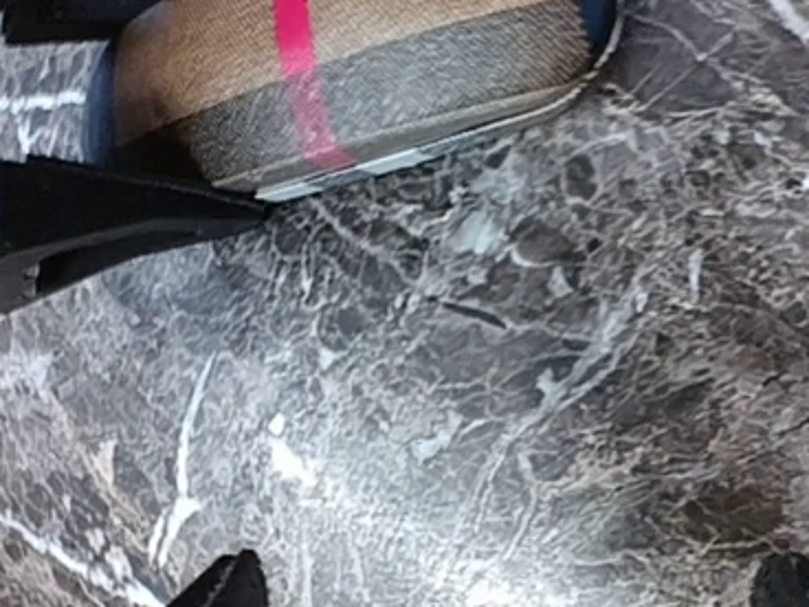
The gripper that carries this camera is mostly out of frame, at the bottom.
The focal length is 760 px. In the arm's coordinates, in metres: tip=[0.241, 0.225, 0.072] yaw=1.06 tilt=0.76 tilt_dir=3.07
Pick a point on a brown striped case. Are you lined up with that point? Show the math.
Brown striped case: at (431, 18)
Spot straight below the gripper: (623, 523)
Error right in the image ≈ -0.029 m
Error up in the image ≈ 0.105 m
Image right, in the arm's axes = (cos(yaw), sin(yaw)) = (cos(1.06), sin(1.06)) = (0.489, 0.872)
Image up, in the arm's axes = (-sin(yaw), cos(yaw)) = (-0.872, 0.489)
Move = error right × image right + error up × image up = -0.029 × (0.489, 0.872) + 0.105 × (-0.872, 0.489) = (-0.106, 0.026) m
New position = tip + move = (0.241, 0.225) + (-0.106, 0.026) = (0.135, 0.251) m
Distance to move = √((-0.106)² + 0.026²) = 0.109 m
Lined up (within 0.02 m)? 0.109 ≥ 0.02, so no
